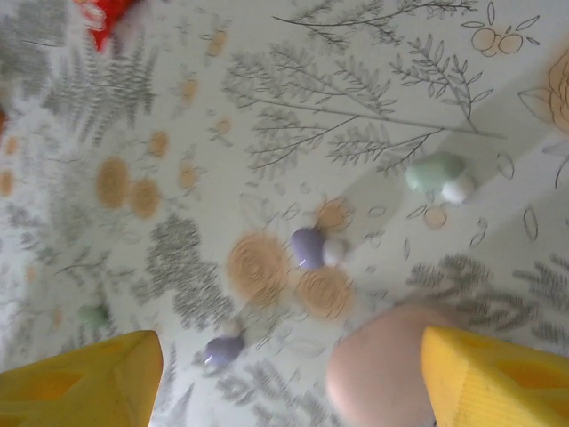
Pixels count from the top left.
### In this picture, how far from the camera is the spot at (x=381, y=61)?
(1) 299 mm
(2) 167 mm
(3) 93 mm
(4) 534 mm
(2) 167 mm

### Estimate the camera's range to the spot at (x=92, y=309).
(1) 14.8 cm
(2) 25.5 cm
(2) 25.5 cm

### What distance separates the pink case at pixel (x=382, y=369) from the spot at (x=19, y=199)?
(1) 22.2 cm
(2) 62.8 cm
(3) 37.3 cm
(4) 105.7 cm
(3) 37.3 cm

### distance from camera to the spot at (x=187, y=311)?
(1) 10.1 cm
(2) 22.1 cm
(2) 22.1 cm

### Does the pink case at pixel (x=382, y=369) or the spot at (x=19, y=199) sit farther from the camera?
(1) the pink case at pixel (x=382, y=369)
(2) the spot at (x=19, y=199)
(2) the spot at (x=19, y=199)

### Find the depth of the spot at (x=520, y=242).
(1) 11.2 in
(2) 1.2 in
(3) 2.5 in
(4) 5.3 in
(4) 5.3 in

